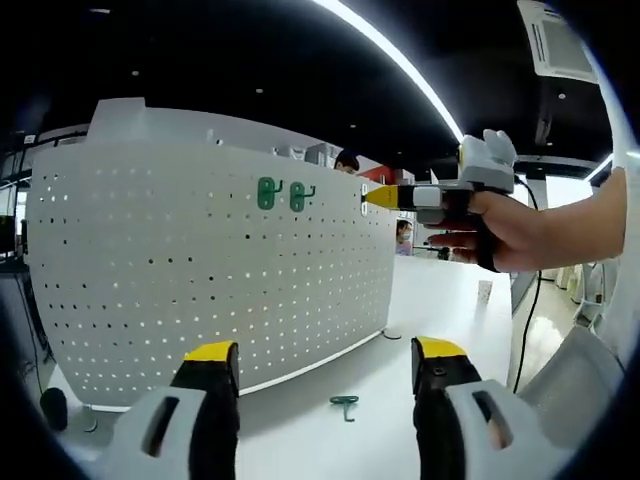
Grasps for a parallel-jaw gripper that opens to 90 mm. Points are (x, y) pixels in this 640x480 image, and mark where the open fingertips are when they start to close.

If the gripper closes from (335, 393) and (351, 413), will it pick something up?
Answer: Yes

